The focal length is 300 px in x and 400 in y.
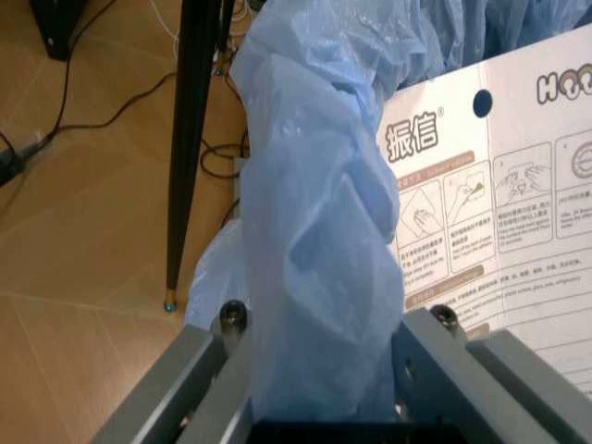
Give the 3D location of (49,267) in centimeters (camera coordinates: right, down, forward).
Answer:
(-66.8, 7.9, 81.4)

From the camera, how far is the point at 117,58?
1133 millimetres

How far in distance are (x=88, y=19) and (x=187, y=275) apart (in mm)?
899

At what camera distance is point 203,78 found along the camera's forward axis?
1.381 ft

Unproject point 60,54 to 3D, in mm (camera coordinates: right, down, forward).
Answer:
(-821, -459, 1043)

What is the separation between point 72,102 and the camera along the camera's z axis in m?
1.013

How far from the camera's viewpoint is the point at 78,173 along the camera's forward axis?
3.051 feet

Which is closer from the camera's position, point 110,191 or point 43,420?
point 43,420

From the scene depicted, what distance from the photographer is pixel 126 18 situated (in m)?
1.220

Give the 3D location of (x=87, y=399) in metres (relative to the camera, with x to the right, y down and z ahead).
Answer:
(-0.506, 0.310, 0.731)

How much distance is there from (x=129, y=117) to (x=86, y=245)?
0.385 metres

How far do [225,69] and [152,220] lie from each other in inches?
23.21

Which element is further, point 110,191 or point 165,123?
point 165,123

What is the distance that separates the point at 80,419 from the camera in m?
0.714

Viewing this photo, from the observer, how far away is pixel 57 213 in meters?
0.870

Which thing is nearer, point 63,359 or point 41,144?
point 63,359

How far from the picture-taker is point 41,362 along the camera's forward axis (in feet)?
2.407

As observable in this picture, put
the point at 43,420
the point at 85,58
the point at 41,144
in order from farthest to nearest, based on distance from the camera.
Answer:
1. the point at 85,58
2. the point at 41,144
3. the point at 43,420

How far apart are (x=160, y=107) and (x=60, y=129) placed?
1.023 feet

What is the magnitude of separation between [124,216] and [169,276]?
313 millimetres

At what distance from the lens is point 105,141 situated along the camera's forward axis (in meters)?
0.997

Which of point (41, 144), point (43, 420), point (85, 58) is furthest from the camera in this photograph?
point (85, 58)

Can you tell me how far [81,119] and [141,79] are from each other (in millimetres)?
240
